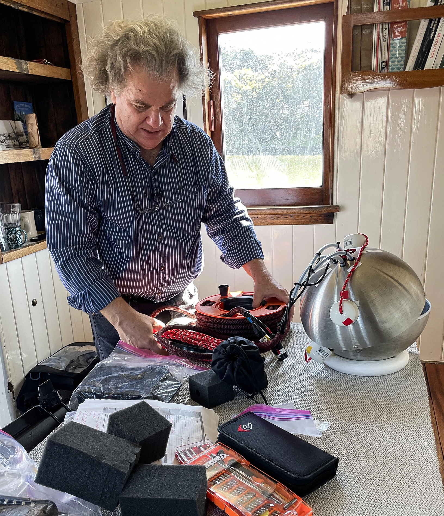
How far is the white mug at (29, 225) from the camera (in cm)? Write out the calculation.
Opposite edges: (24, 210), (29, 240)
Real size ≈ 15.7 cm
Apparent size = √((29 - 24)² + (240 - 210)²) = 30 px
Focal length ≈ 440 px
Depth = focal length · real size / apparent size = 440 · 15.7 / 30 = 230.3 cm
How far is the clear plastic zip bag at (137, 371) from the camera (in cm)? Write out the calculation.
Opposite edges: (83, 379), (205, 368)
Real size ≈ 27.9 cm
Apparent size = √((205 - 83)² + (379 - 368)²) = 122 px
Depth = focal length · real size / apparent size = 440 · 27.9 / 122 = 100.6 cm
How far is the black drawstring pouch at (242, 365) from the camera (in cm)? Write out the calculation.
Opposite edges: (213, 350), (267, 384)
Real size ≈ 13.1 cm
Apparent size = √((267 - 213)² + (384 - 350)²) = 64 px
Depth = focal length · real size / apparent size = 440 · 13.1 / 64 = 90.1 cm
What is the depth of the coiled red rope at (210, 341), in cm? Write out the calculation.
Opposite edges: (156, 333), (286, 334)
Real size ≈ 33.5 cm
Apparent size = √((286 - 156)² + (334 - 333)²) = 130 px
Depth = focal length · real size / apparent size = 440 · 33.5 / 130 = 113.4 cm
